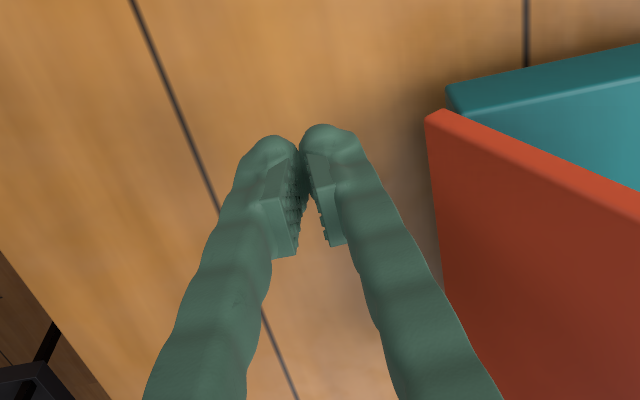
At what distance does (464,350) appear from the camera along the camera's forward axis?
0.08 meters

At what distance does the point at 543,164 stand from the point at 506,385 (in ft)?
0.38

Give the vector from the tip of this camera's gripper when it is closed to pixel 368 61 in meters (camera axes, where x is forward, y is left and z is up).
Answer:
(0.038, -0.024, 0.044)

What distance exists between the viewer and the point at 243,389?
0.10m

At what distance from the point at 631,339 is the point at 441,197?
0.252ft

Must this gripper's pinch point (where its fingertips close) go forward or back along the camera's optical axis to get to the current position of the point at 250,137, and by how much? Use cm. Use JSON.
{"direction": "forward", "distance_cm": 5.6}

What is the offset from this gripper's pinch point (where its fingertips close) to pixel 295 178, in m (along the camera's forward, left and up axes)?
(-0.010, 0.002, -0.003)

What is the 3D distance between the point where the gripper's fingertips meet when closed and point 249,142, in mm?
64

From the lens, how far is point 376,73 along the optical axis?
0.21 metres

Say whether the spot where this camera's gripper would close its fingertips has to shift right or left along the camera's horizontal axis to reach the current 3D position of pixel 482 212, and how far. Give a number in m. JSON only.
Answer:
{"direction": "right", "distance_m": 0.059}

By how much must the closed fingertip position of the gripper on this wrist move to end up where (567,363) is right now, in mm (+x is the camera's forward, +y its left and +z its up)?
(5, -87, -64)

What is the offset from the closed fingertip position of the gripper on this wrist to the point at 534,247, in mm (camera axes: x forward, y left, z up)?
(-8, -70, -24)

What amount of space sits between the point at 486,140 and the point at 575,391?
0.09m

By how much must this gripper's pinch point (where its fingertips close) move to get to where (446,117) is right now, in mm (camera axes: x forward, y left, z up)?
(9, -48, 18)

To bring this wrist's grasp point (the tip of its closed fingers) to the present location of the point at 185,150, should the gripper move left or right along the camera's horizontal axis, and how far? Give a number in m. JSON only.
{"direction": "left", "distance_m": 0.052}

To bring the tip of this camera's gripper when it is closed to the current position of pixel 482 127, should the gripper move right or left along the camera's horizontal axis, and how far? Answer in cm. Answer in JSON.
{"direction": "right", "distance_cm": 5.7}

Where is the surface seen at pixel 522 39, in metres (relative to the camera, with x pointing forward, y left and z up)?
(0.208, -0.078, 0.062)

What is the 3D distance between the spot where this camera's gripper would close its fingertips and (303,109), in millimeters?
56

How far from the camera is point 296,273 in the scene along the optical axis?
0.27m

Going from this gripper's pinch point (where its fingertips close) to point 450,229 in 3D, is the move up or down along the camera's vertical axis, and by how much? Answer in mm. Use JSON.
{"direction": "down", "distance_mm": 21}
